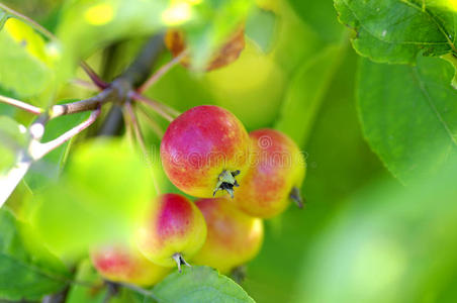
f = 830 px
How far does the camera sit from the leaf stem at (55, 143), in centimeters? 22.6 centimeters
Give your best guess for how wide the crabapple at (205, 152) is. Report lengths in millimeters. 26 millimeters
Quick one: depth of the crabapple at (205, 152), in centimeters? 24.3 centimeters
